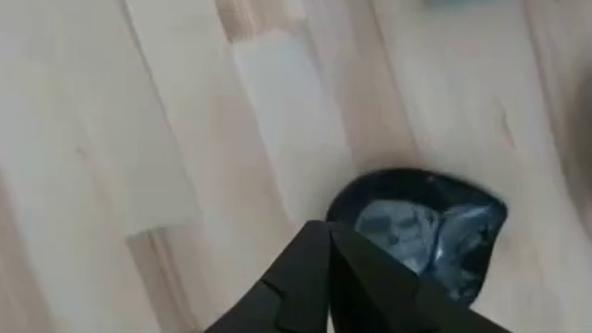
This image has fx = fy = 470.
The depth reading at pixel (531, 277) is 270 mm.
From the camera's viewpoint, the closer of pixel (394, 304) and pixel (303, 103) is pixel (394, 304).
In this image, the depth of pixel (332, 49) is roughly 250 mm.
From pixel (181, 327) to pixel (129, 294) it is 34 mm.
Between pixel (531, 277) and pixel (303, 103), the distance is 163 mm.
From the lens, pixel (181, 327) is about 257 mm away.
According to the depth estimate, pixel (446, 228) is 238 mm from the camera.
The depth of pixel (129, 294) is 253 mm.
